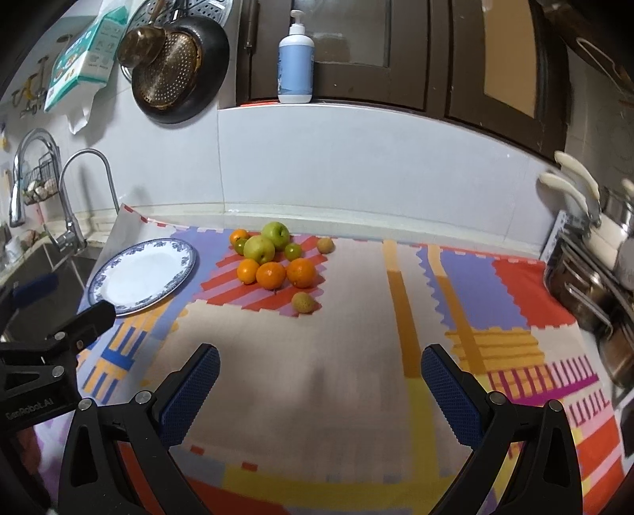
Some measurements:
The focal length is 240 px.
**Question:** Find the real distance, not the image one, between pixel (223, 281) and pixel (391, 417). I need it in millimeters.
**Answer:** 290

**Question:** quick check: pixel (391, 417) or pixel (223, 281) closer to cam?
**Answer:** pixel (391, 417)

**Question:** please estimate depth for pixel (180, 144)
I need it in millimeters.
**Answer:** 373

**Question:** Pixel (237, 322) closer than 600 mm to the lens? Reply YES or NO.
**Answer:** YES.

